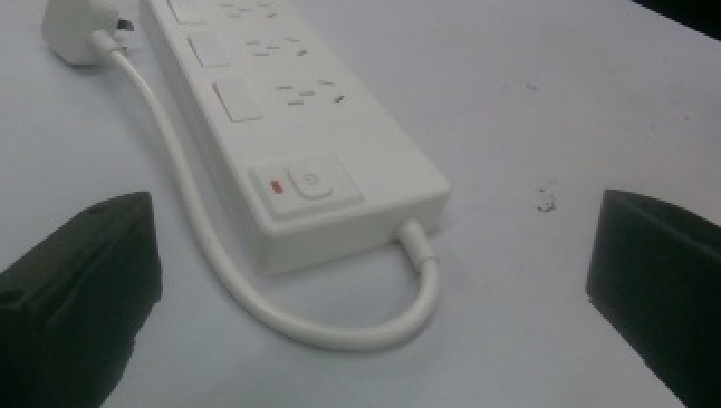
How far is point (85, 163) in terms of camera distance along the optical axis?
0.200 metres

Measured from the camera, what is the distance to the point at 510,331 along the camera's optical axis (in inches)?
7.63

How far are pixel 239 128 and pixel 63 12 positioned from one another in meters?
0.124

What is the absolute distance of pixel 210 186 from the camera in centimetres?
20.9

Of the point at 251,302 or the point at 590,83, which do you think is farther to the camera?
the point at 590,83

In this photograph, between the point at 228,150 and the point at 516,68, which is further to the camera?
the point at 516,68

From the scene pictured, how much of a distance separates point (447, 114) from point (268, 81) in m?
0.117

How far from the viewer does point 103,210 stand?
77 mm

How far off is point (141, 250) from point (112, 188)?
136 mm

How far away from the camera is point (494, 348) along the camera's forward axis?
0.186 metres

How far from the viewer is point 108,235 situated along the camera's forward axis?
68 millimetres

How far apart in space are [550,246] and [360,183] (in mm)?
101

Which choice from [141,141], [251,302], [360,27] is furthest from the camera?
[360,27]

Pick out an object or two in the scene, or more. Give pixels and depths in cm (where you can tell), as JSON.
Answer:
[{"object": "plug", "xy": [79, 21], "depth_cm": 22.8}, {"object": "switch", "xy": [309, 179], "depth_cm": 18.6}, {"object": "cord", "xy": [208, 239]}, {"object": "strip", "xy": [291, 114], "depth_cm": 21.6}]

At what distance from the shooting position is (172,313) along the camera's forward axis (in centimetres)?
16.3

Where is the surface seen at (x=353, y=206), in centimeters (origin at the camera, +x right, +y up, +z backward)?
(-0.3, -0.1, -18.5)

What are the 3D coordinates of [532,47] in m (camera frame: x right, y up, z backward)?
(0.140, 0.128, -0.400)

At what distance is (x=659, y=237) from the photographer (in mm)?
76
